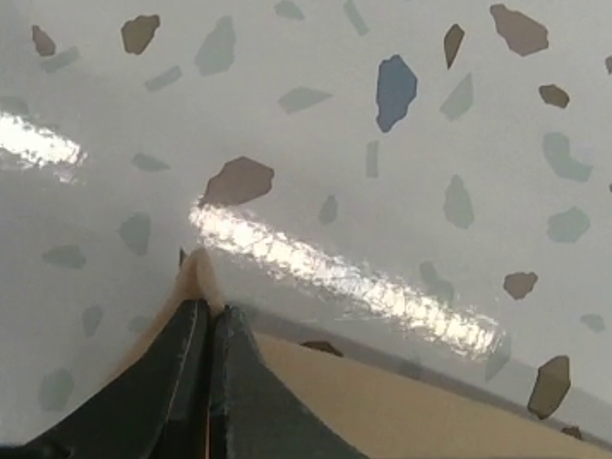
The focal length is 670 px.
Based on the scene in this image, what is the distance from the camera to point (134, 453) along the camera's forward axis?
7.1cm

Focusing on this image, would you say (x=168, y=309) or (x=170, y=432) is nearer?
(x=170, y=432)

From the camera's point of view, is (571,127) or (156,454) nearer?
(156,454)

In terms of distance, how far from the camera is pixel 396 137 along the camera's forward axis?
0.20 meters

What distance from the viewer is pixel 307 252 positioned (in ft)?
0.63

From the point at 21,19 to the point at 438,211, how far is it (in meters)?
0.13

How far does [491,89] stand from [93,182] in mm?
119

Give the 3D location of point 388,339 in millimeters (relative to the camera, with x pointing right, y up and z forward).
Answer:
(24, -32, 200)

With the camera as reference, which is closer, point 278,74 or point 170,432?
point 170,432

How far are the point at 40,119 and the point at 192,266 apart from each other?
57 mm

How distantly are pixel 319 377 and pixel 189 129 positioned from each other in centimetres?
8.0

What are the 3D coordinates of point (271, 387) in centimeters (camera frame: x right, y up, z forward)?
(-0.5, -2.3, 9.7)

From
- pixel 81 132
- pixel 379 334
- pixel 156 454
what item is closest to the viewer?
pixel 156 454

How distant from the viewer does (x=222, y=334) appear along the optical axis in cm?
12.1

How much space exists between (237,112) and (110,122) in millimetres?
35

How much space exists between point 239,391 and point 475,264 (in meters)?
0.13

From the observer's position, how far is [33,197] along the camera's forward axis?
17.3cm

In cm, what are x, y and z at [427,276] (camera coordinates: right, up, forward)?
(3.5, -1.4, 20.2)

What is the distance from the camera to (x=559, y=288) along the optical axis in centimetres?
21.2

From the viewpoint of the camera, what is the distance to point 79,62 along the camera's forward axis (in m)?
0.17

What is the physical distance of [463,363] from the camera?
207 millimetres

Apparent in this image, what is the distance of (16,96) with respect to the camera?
17.0 centimetres

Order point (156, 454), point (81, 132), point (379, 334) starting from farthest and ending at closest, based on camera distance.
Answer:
point (379, 334)
point (81, 132)
point (156, 454)
